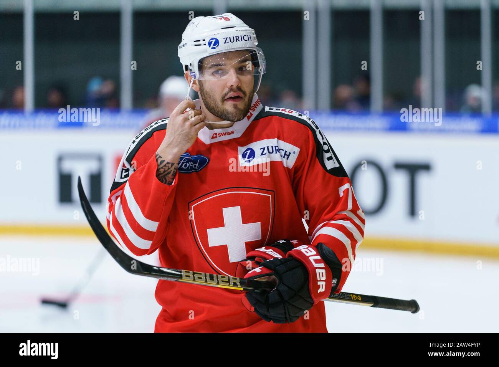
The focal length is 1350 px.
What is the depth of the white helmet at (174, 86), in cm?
765.2
